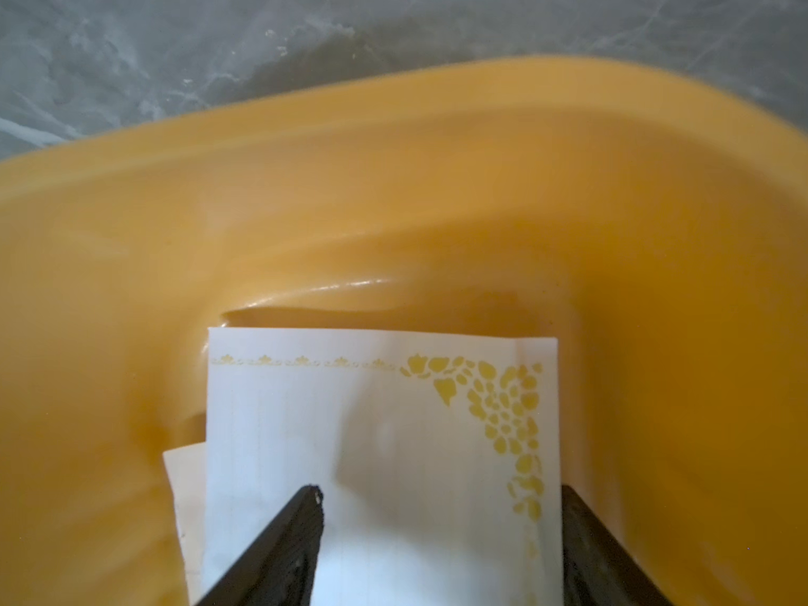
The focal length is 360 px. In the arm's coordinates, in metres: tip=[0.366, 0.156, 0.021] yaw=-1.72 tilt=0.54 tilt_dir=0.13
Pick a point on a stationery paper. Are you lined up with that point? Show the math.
Stationery paper: pixel (380, 449)
Spot straight below the gripper: (430, 506)
Error right in the image ≈ -0.013 m
Error up in the image ≈ 0.013 m
Image right, in the arm's axes = (cos(yaw), sin(yaw)) = (cos(-1.72), sin(-1.72)) = (-0.149, -0.989)
Image up, in the arm's axes = (-sin(yaw), cos(yaw)) = (0.989, -0.149)
Move = error right × image right + error up × image up = -0.013 × (-0.149, -0.989) + 0.013 × (0.989, -0.149) = (0.015, 0.011) m
New position = tip + move = (0.366, 0.156) + (0.015, 0.011) = (0.381, 0.167) m
Length of the move = √(0.015² + 0.011²) = 0.019 m
Lined up (within 0.02 m)? 0.019 < 0.02, so yes
